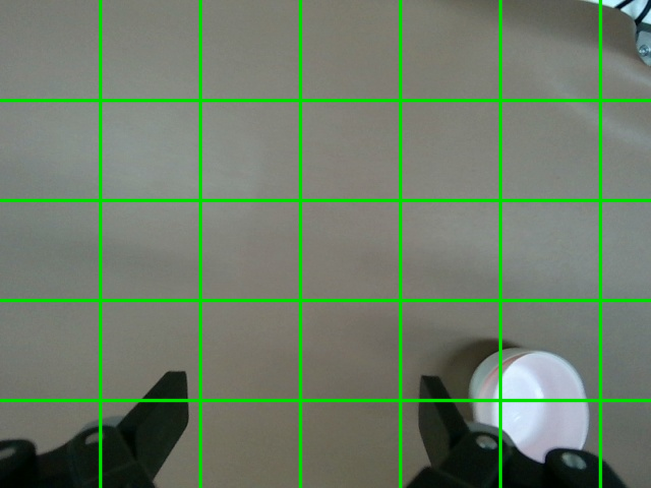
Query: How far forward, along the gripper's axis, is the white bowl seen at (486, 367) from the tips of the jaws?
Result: About 26.9 cm.
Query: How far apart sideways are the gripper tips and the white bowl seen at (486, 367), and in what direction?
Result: 18.7 cm right.
